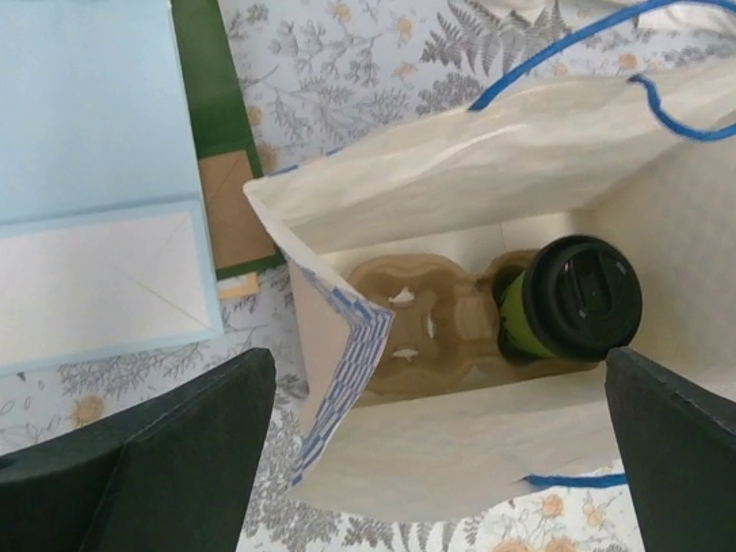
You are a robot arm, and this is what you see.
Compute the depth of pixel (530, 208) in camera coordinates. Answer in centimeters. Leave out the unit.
47.6
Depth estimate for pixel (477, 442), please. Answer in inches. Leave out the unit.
11.3
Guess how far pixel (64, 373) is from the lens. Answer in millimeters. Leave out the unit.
476
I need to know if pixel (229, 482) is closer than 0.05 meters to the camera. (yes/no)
No
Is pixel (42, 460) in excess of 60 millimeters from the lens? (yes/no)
Yes
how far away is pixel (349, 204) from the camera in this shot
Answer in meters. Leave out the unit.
0.328
